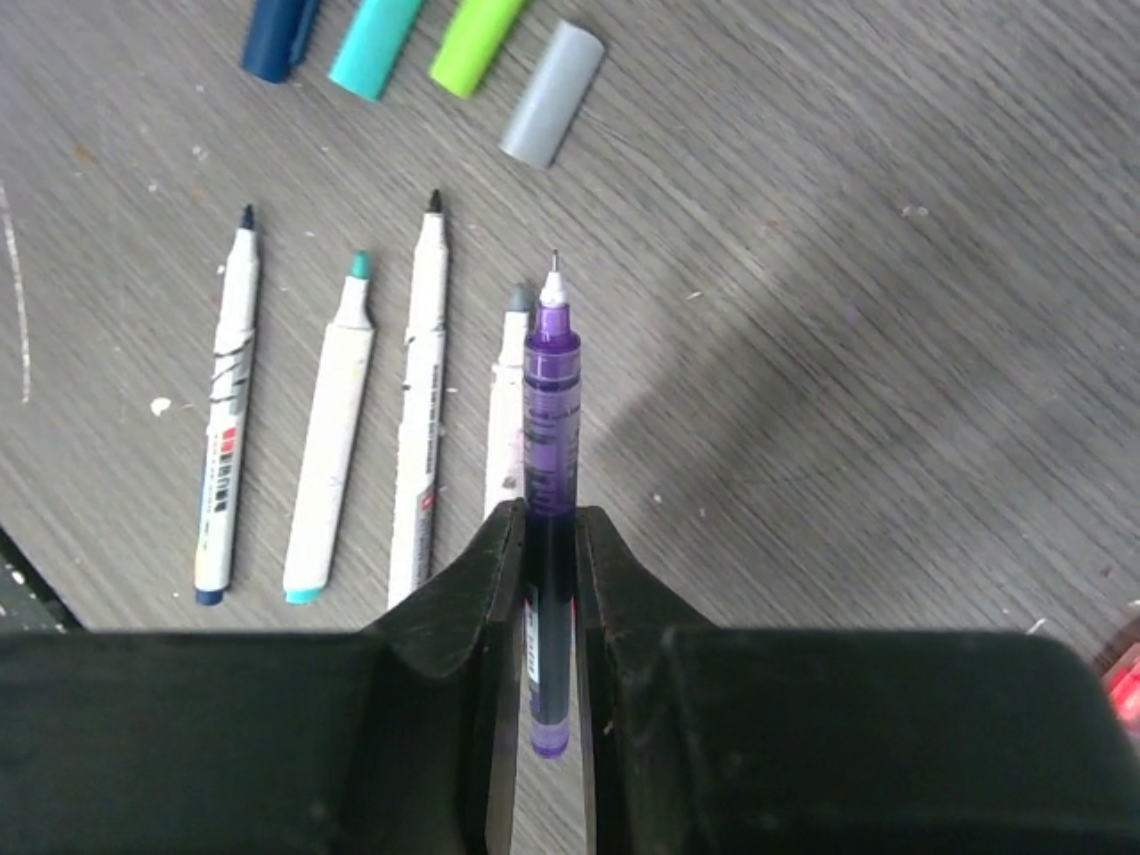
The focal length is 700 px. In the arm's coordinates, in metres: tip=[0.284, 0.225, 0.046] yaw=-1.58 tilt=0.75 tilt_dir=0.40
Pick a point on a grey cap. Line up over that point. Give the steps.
Grey cap: at (560, 81)
Where the gripper would land: (599, 478)
Error right in the picture ≈ -0.007 m
Error up in the picture ≈ 0.093 m
Picture right, in the arm's axes = (cos(yaw), sin(yaw)) = (cos(-1.58), sin(-1.58)) = (-0.009, -1.000)
Picture up, in the arm's axes = (-sin(yaw), cos(yaw)) = (1.000, -0.009)
Move = error right × picture right + error up × picture up = -0.007 × (-0.009, -1.000) + 0.093 × (1.000, -0.009) = (0.093, 0.006) m
Goal = tip + move = (0.284, 0.225) + (0.093, 0.006) = (0.377, 0.231) m
Distance to move = √(0.093² + 0.006²) = 0.093 m
Lined up already (within 0.02 m)? 0.093 ≥ 0.02, so no
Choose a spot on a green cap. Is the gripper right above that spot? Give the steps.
Green cap: at (472, 48)
Where the gripper would land: (599, 478)
Error right in the picture ≈ -0.027 m
Error up in the picture ≈ 0.102 m
Picture right, in the arm's axes = (cos(yaw), sin(yaw)) = (cos(-1.58), sin(-1.58)) = (-0.009, -1.000)
Picture up, in the arm's axes = (-sin(yaw), cos(yaw)) = (1.000, -0.009)
Move = error right × picture right + error up × picture up = -0.027 × (-0.009, -1.000) + 0.102 × (1.000, -0.009) = (0.102, 0.026) m
Goal = tip + move = (0.284, 0.225) + (0.102, 0.026) = (0.386, 0.251) m
Distance to move = √(0.102² + 0.026²) = 0.105 m
Lined up (within 0.02 m)? 0.105 ≥ 0.02, so no
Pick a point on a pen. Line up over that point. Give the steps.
Pen: at (239, 285)
Where the gripper would land: (599, 478)
Error right in the picture ≈ -0.108 m
Error up in the picture ≈ 0.049 m
Picture right, in the arm's axes = (cos(yaw), sin(yaw)) = (cos(-1.58), sin(-1.58)) = (-0.009, -1.000)
Picture up, in the arm's axes = (-sin(yaw), cos(yaw)) = (1.000, -0.009)
Move = error right × picture right + error up × picture up = -0.108 × (-0.009, -1.000) + 0.049 × (1.000, -0.009) = (0.050, 0.108) m
Goal = tip + move = (0.284, 0.225) + (0.050, 0.108) = (0.334, 0.333) m
Distance to move = √(0.050² + 0.108²) = 0.119 m
Lined up already (within 0.02 m)? 0.119 ≥ 0.02, so no
